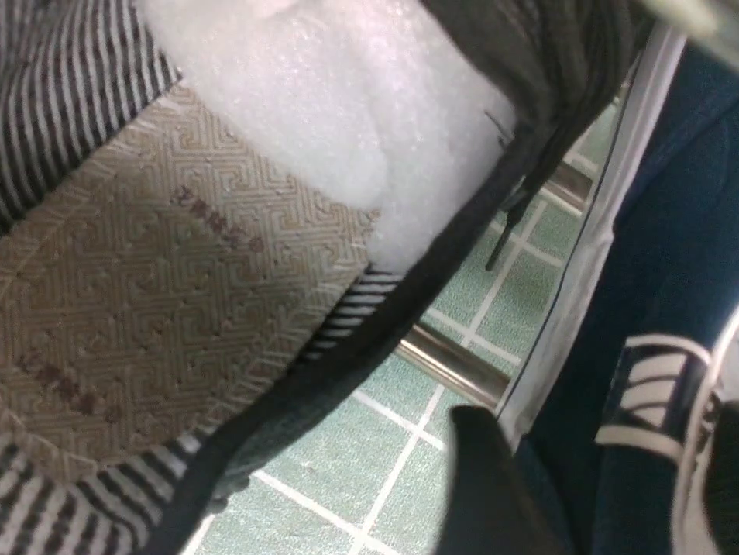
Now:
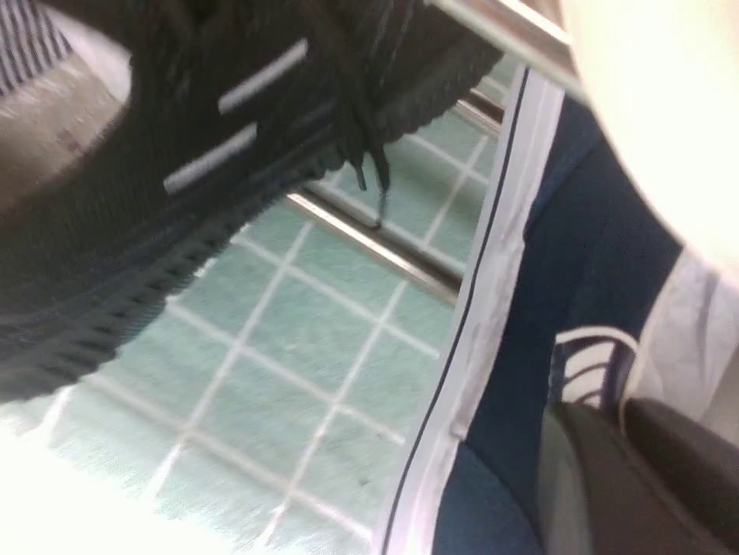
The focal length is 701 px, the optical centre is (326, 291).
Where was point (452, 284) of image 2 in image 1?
[504, 383]
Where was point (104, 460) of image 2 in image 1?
out of view
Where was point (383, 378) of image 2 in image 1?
[421, 502]
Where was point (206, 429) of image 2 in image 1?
out of view
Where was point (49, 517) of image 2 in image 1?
out of view
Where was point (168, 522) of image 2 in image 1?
out of view
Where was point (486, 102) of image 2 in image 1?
hidden
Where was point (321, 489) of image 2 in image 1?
out of view
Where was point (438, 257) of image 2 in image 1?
[487, 349]
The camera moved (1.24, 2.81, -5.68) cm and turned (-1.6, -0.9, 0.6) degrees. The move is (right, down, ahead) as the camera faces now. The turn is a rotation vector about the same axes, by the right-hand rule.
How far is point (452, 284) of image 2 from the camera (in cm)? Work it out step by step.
Match in image 1: (504, 383)
Lens distortion: small
Corrected for the turn = (504, 383) rotated by (1.6, 0.9, -0.6) degrees = (516, 362)
Shift in y = 362 − 284 = 78 px
Pixels from centre = 362 − 291 = 71 px
Depth = (focal length × move down − pixels from centre × move ahead) ÷ shift = (701 × 2.81 − 71 × (-5.68)) ÷ 78 = (1969.81 − (-403.28)) ÷ 78 = 2373.09 ÷ 78 = 30.4 cm
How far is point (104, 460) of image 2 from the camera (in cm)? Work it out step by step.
Match in image 1: out of view, so can't triangulate
Depth by eye ≈ 28.1 cm
